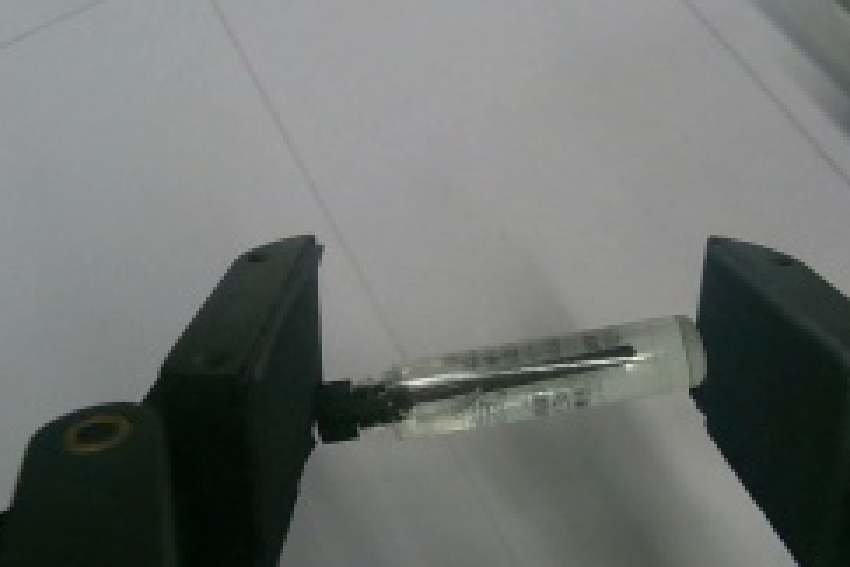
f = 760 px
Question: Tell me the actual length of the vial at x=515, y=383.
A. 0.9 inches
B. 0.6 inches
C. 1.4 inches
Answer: C

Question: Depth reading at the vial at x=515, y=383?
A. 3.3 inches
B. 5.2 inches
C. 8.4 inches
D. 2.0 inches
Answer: A

